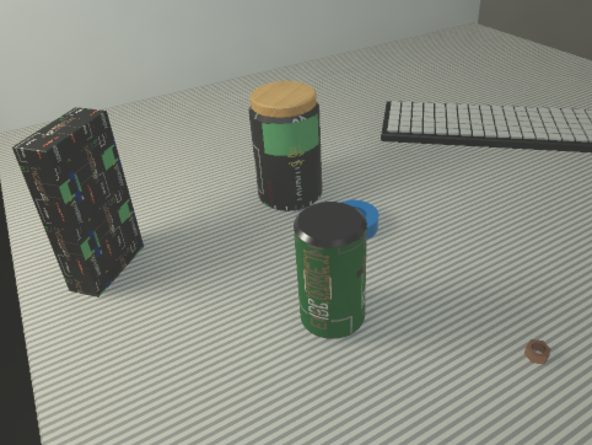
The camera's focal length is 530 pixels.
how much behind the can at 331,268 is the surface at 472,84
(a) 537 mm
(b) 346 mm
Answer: a
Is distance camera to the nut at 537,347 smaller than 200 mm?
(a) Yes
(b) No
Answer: b
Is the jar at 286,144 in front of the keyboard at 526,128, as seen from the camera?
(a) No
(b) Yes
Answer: b
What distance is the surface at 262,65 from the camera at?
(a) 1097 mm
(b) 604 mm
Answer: a
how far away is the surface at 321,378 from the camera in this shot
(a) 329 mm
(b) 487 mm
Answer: b
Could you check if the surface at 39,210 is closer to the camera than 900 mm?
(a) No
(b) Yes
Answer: b
